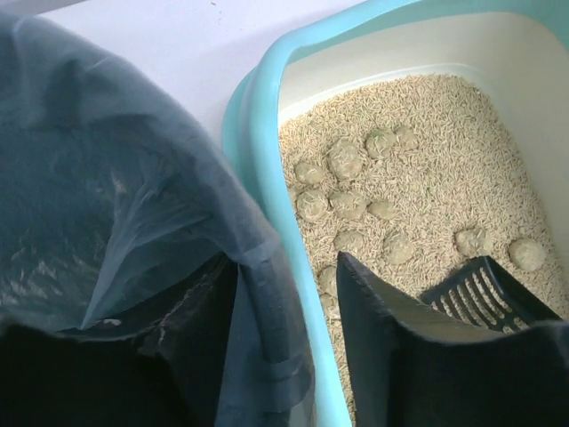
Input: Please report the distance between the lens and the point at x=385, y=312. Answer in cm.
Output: Roughly 8.2 centimetres
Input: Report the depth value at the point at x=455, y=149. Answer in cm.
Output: Roughly 36.9 centimetres
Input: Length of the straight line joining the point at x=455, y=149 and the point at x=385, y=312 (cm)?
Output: Roughly 34.1 centimetres
